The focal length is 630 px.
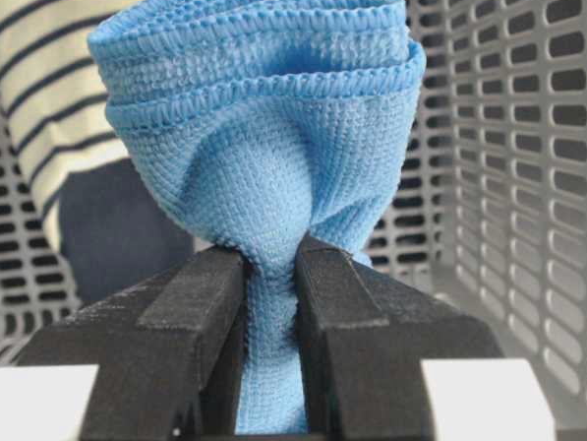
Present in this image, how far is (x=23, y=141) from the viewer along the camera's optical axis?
0.367 metres

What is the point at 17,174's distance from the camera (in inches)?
16.85

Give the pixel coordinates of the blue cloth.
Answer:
(260, 133)

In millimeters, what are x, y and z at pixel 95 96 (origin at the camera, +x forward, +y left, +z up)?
(350, 111, 70)

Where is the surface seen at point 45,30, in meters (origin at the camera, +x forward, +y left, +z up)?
(0.345, 0.138, 0.106)

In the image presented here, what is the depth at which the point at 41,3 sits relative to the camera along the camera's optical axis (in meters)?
0.343

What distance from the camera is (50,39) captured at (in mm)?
346

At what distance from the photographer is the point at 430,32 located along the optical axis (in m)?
0.418

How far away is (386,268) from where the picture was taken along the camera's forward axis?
46.7cm

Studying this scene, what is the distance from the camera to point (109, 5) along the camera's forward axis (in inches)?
13.51

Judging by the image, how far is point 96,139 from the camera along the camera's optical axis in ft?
1.167
